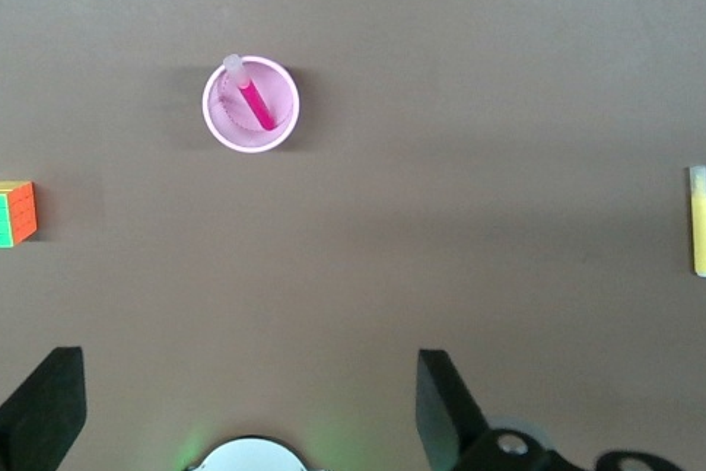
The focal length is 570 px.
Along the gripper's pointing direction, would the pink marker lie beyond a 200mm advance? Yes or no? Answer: Yes
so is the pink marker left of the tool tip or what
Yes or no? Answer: Yes
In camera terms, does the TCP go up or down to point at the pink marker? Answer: up
